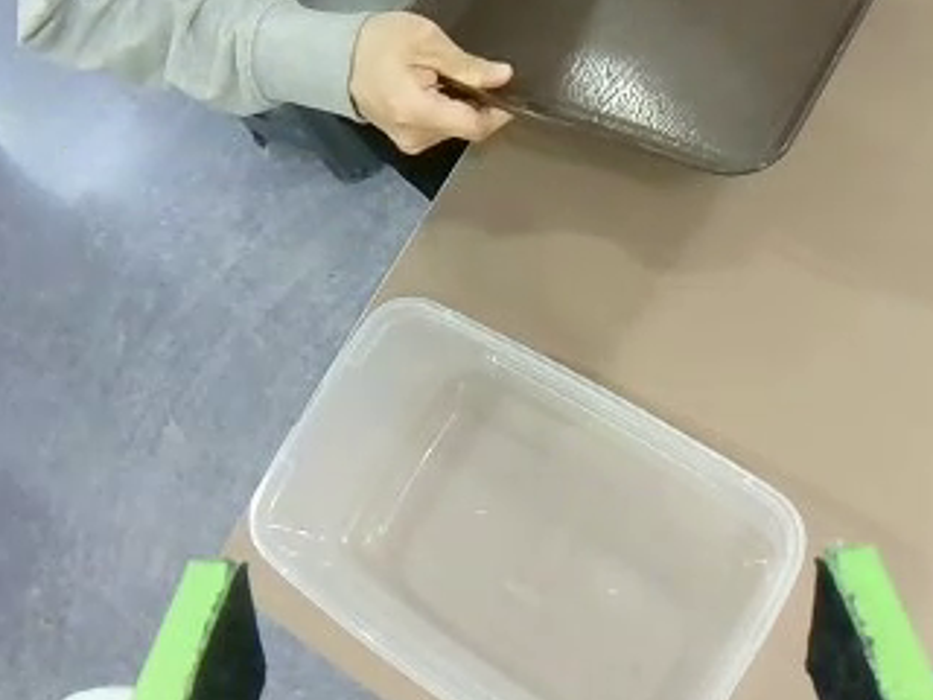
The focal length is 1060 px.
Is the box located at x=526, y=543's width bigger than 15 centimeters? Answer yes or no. Yes
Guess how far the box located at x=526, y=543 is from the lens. The box located at x=526, y=543 sits about 725 millimeters away.
